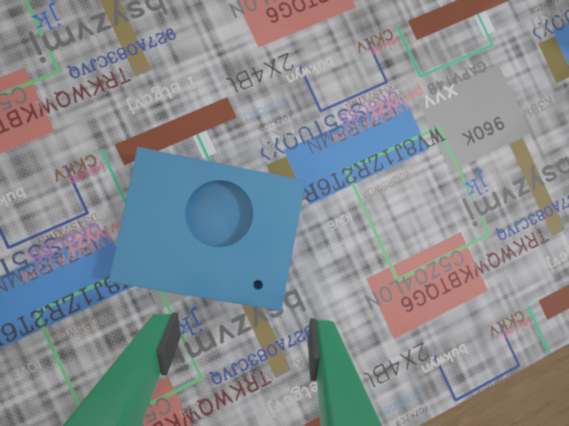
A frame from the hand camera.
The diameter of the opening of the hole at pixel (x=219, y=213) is 30mm.
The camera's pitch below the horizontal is 85°.
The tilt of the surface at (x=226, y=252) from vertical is 90°.
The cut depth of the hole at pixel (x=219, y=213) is 9mm.
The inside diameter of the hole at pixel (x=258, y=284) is 5mm.
